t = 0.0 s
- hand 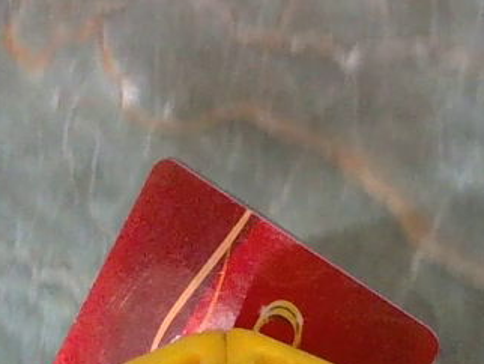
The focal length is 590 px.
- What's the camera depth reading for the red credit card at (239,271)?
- 3.7 inches
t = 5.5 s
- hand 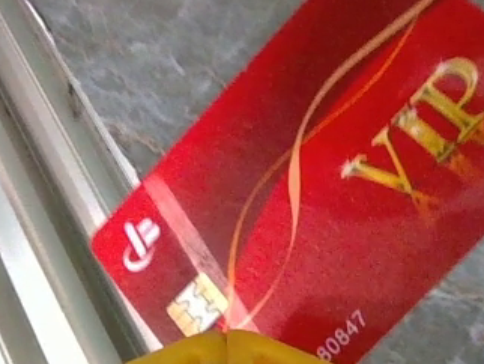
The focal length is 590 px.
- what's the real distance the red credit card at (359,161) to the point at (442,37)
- 1.1 inches
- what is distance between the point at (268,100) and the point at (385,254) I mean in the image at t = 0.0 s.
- 1.2 inches
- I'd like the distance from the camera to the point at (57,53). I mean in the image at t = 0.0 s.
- 4.4 inches
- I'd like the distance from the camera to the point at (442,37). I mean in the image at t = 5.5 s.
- 4.1 inches
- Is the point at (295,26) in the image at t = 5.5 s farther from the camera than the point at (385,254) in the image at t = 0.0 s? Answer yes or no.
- yes
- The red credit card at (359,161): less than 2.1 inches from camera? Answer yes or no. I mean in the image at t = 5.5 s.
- no
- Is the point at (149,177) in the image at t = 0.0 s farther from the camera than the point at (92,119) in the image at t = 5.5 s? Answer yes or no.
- no
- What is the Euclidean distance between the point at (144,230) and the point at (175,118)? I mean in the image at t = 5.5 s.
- 0.9 inches
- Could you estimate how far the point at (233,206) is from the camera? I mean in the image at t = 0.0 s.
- 3.8 inches
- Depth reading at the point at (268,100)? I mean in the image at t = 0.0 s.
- 3.7 inches
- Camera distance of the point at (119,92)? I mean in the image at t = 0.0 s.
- 4.2 inches
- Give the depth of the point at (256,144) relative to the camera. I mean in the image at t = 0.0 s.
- 3.8 inches
